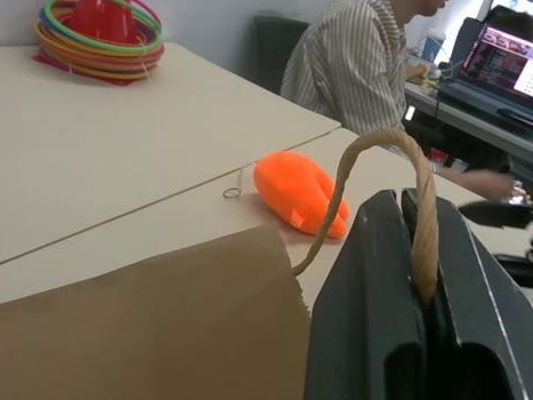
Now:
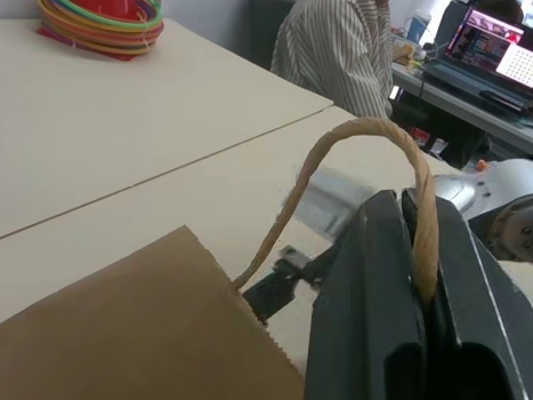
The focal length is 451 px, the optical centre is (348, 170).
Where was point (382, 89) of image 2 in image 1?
[398, 110]
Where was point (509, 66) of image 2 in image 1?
[528, 83]
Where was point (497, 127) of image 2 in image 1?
[516, 146]
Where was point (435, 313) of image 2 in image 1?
on the gripper
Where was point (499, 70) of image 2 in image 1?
[517, 87]
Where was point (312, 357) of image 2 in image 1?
on the gripper
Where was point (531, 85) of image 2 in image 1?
out of view
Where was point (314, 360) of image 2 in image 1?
on the gripper
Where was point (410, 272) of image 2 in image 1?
on the gripper
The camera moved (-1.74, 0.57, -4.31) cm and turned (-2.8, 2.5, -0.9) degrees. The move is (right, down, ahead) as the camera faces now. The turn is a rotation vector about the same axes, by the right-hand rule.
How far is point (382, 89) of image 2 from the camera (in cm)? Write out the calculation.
Match in image 1: (398, 110)
Lens distortion: small
Without the rotation = (398, 110) rotated by (2.8, -2.5, 0.9) degrees = (380, 88)
Shift in x = 380 − 382 = -2 px, too small to triangulate
Depth ≈ 128.7 cm
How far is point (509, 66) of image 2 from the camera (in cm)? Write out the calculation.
Match in image 1: (528, 83)
Lens distortion: small
Without the rotation = (528, 83) rotated by (2.8, -2.5, 0.9) degrees = (509, 64)
Shift in y = 64 − 66 = -2 px, too small to triangulate
Depth ≈ 140.5 cm
